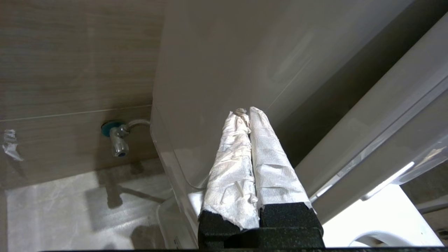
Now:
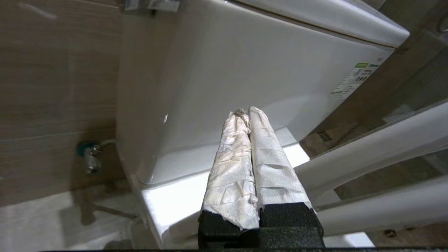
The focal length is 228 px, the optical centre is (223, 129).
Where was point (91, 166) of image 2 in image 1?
[118, 149]
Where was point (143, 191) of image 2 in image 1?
[188, 194]
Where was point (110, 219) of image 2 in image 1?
[137, 202]
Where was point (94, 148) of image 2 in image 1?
[121, 129]
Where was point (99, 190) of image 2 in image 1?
[124, 171]
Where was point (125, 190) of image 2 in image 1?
[152, 172]
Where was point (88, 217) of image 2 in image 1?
[114, 199]
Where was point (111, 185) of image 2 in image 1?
[137, 166]
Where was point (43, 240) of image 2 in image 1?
[70, 223]
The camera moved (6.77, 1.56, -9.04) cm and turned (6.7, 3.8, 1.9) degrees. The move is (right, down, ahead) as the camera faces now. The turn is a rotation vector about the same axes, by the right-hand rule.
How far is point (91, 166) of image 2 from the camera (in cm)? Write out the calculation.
Same point in image 1: (118, 149)
Lens distortion: small
Without the rotation = (118, 149) rotated by (-6.7, -3.8, -1.9) degrees = (98, 181)
Shift in y = 181 − 166 = 15 px
Pixels from centre = 181 − 129 = 52 px
Depth = (focal length × move down − pixels from centre × move ahead) ÷ shift = (228 × 1.56 − 52 × (-9.04)) ÷ 15 = (355.68 − (-470.08)) ÷ 15 = 825.76 ÷ 15 = 55.1 cm
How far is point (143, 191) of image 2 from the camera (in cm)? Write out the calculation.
Same point in image 1: (188, 194)
Lens distortion: small
Without the rotation = (188, 194) rotated by (-6.7, -3.8, -1.9) degrees = (173, 226)
Shift in y = 226 − 191 = 35 px
Pixels from centre = 226 − 129 = 97 px
Depth = (focal length × move down − pixels from centre × move ahead) ÷ shift = (228 × 1.56 − 97 × (-9.04)) ÷ 35 = (355.68 − (-876.88)) ÷ 35 = 1232.56 ÷ 35 = 35.2 cm
